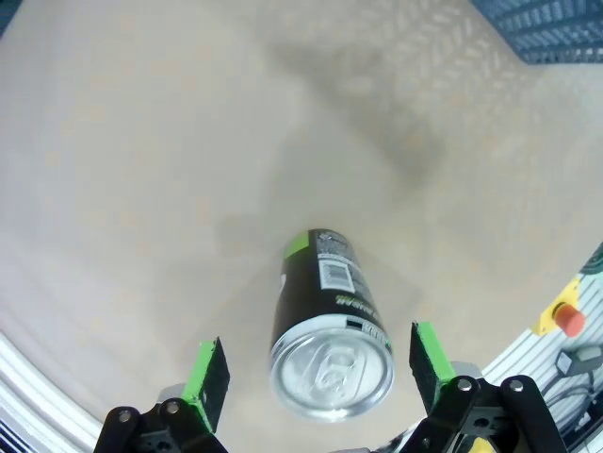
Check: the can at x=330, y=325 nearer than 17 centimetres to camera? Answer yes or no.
Yes.
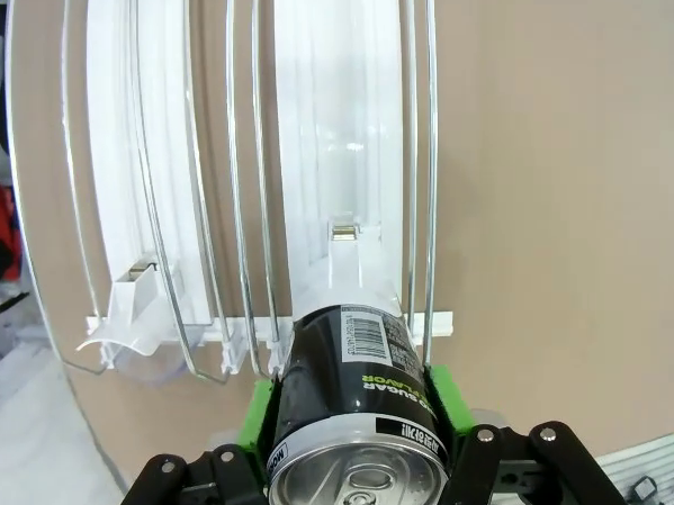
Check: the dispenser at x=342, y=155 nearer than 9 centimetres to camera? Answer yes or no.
No.
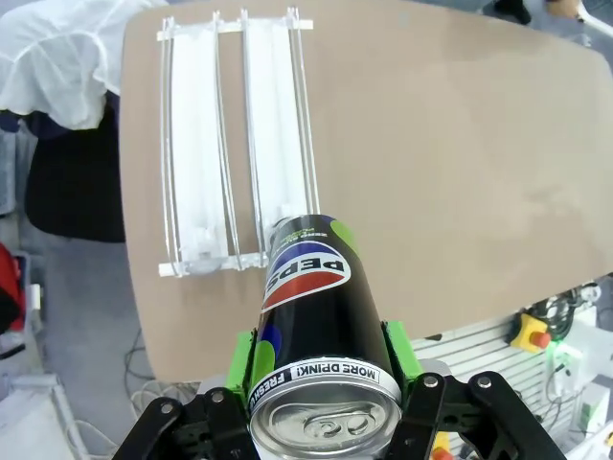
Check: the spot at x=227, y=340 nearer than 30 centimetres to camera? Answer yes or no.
No.
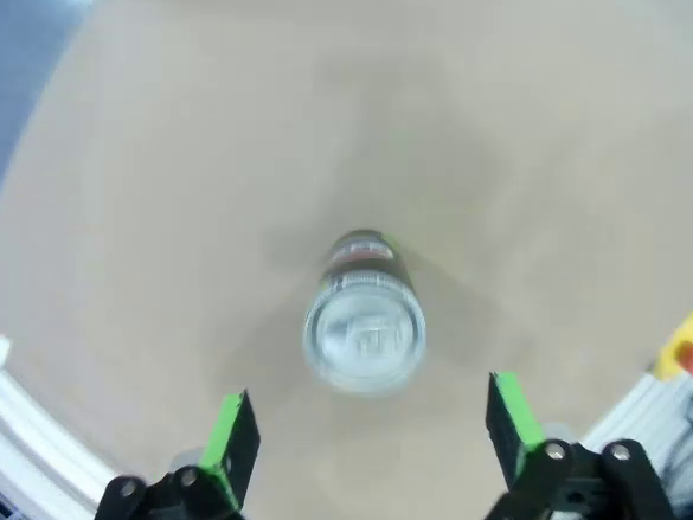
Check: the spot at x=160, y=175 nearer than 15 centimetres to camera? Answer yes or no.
No.
